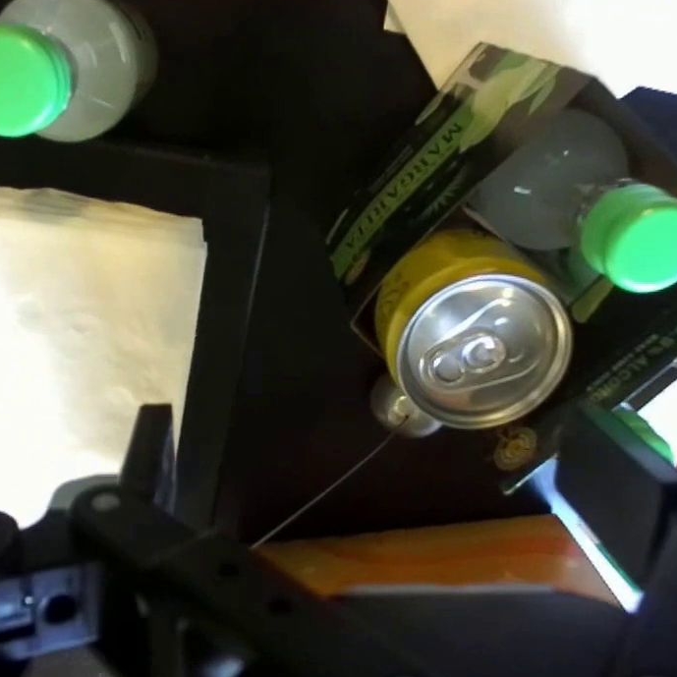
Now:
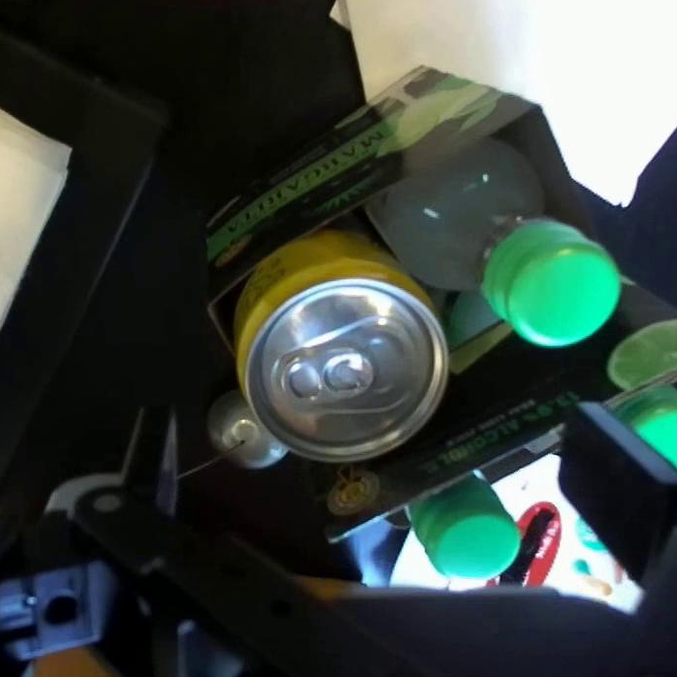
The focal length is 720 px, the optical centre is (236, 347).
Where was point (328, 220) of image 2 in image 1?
[433, 226]
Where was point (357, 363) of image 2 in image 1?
[489, 343]
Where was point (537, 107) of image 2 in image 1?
[594, 78]
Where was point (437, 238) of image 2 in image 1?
[533, 210]
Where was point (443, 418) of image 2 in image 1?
[579, 365]
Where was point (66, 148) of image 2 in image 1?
[197, 221]
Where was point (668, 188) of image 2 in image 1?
out of view
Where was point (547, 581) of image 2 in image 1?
out of view
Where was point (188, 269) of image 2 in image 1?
[318, 280]
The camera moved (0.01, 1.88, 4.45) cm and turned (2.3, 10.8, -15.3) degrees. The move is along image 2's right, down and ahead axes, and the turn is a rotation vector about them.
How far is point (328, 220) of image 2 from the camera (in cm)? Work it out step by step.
Match in image 1: (433, 226)
Lens distortion: small
Without the rotation = (433, 226) rotated by (-2.3, -10.8, 15.3) degrees = (314, 295)
Parallax in y = 295 − 220 = 75 px
Pixels from centre = 295 − 347 = -52 px
Depth = (focal length × move down − pixels from centre × move ahead) / parallax = (720 × 1.88 − (-52) × 4.45) / 75 = (1353.6 − (-231.4)) / 75 = 1585 / 75 = 21.1 cm
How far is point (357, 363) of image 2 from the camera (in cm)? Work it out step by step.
Match in image 1: (489, 343)
Lens distortion: small
Without the rotation = (489, 343) rotated by (-2.3, -10.8, 15.3) degrees = (335, 418)
Parallax in y = 418 − 363 = 55 px
Pixels from centre = 418 − 347 = 71 px
Depth = (focal length × move down − pixels from centre × move ahead) / parallax = (720 × 1.88 − 71 × 4.45) / 55 = (1353.6 − 315.95) / 55 = 1037.65 / 55 = 18.9 cm
